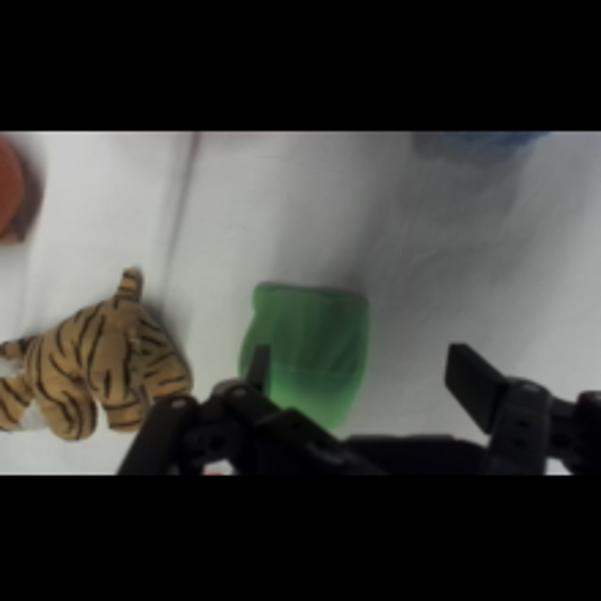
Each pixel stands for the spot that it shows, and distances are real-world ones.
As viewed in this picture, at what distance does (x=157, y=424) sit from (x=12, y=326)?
25.3 cm

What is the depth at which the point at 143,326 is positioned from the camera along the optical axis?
0.226 metres

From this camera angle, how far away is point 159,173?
0.774ft

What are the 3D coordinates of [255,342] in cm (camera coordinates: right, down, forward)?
(-2.9, 2.7, 21.1)

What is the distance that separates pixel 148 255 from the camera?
0.245m

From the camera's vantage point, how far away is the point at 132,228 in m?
0.243

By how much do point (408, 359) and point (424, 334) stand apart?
0.072 ft

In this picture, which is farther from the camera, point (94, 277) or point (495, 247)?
point (94, 277)

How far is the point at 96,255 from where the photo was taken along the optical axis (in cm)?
24.8

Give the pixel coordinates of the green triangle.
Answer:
(307, 356)

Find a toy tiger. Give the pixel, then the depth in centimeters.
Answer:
(86, 367), 19.2 centimeters

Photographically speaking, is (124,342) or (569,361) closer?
(124,342)

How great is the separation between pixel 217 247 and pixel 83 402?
13.1 centimetres

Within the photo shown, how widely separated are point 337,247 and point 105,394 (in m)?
0.170

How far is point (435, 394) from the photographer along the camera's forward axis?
247mm

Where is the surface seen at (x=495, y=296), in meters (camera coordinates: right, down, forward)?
(0.138, -0.003, 0.233)

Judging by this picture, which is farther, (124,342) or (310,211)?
(310,211)

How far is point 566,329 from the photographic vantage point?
233 millimetres

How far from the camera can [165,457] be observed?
8.0 centimetres
